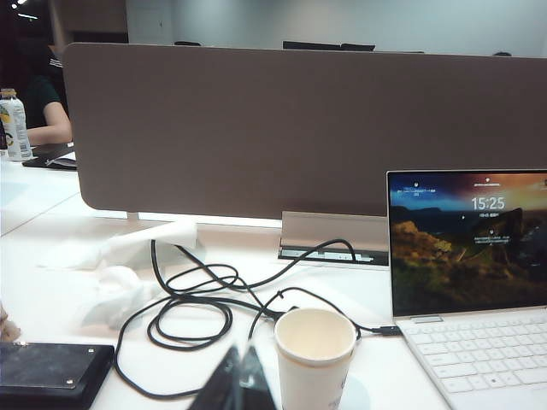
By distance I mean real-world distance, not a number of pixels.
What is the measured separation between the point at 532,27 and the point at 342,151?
4477 mm

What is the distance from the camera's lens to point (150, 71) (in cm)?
70.1

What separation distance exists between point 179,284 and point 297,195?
0.956ft

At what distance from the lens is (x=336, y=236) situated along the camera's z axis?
746 millimetres

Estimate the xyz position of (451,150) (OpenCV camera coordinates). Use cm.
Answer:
(31.1, -10.1, 71.0)

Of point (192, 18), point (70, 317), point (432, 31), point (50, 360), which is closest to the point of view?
point (50, 360)

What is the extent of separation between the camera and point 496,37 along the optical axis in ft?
13.42

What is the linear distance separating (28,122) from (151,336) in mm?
1470

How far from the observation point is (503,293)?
54.2 cm

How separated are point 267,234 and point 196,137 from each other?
0.761 ft

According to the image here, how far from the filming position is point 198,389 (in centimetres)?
39.8

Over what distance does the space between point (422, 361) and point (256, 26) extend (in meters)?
4.81

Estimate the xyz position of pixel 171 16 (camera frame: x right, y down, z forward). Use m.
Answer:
(-1.473, -2.553, 5.254)

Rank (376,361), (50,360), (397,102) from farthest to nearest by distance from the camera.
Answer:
1. (397,102)
2. (376,361)
3. (50,360)

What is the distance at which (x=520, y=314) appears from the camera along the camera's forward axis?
53.0cm

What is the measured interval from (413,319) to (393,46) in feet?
14.45

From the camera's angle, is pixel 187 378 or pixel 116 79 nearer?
pixel 187 378

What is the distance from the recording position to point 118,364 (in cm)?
43.3

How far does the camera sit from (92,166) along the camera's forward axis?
2.543 ft

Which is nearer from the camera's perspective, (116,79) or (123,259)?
(123,259)

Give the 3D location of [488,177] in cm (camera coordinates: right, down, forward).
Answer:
(28.9, -4.0, 54.4)

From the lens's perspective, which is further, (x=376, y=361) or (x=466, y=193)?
(x=466, y=193)

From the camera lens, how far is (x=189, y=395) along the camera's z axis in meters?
0.40
